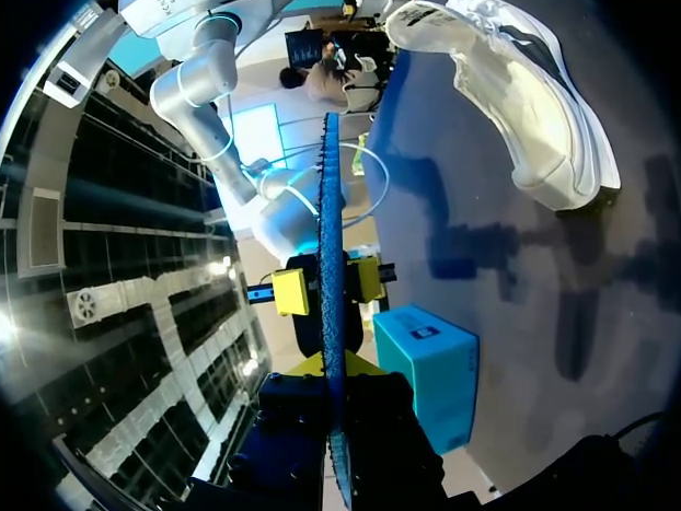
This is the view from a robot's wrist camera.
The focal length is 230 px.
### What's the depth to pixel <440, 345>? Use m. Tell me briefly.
From the lens, pixel <440, 345> is about 0.37 metres away.

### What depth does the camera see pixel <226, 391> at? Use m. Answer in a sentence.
From the viewpoint of this photo, pixel <226, 391> is 4.54 metres away.

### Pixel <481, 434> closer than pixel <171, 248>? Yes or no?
Yes.

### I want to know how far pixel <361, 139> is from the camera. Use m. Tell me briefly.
The depth at pixel <361, 139> is 1.72 metres.

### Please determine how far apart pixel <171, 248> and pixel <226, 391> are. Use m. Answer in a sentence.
Measured in 3D, the distance from pixel <171, 248> to pixel <226, 391> is 3.67 metres.

